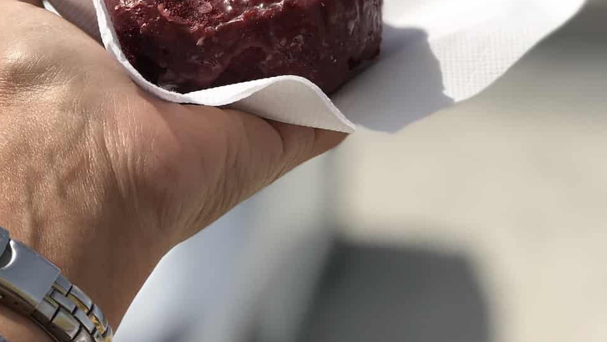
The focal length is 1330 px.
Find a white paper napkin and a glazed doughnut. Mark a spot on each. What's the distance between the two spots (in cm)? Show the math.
White paper napkin: pixel (415, 21), depth ≈ 45.5 cm
Glazed doughnut: pixel (245, 2), depth ≈ 39.9 cm
Offset in the image plane ≈ 5.9 cm
Depth offset = 45.5 − 39.9 = 5.6 cm
Total distance = √(offset in the image plane² + depth offset²) = √(5.9² + 5.6²) = 8.1 cm
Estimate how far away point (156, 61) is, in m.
0.40
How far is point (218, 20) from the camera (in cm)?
39.7
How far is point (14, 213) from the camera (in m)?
0.34
